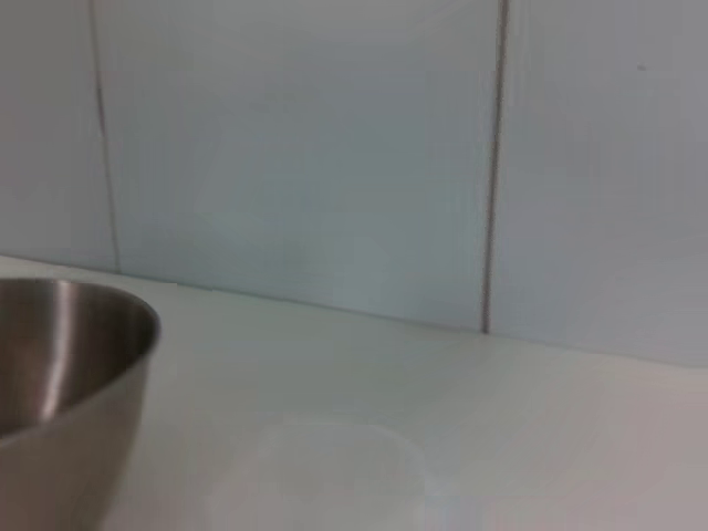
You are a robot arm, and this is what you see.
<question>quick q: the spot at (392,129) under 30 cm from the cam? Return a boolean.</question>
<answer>false</answer>
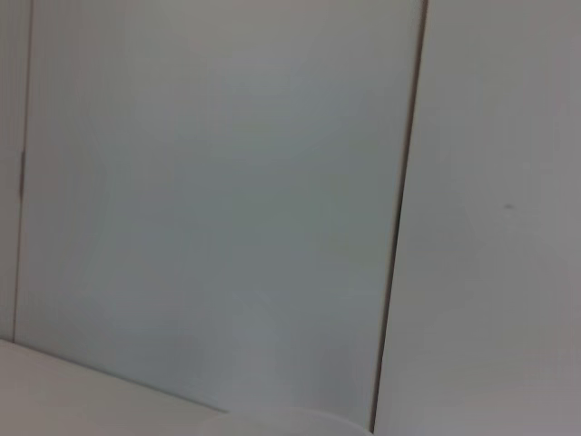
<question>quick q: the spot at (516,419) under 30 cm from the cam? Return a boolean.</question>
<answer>false</answer>
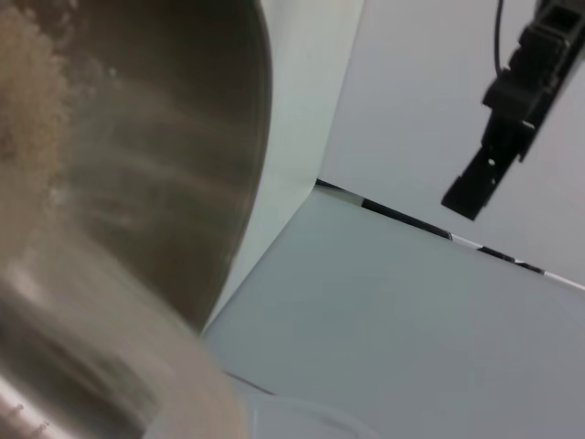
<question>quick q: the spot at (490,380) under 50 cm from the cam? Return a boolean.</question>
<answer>false</answer>
